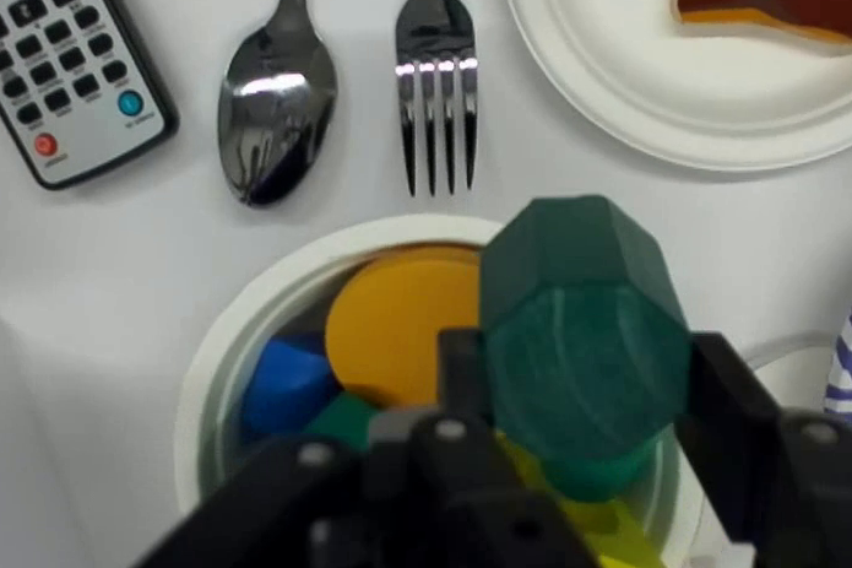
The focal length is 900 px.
Whats the length of the green block at 582,335
Report lengths in inches. No need to be exact. Leave out the unit.
=> 2
How far would I have to move to get from the green block at 582,335 to the bowl at 197,409 in a straight line? Report lengths in inches. No need to be exact. Leave out the unit.
=> 5
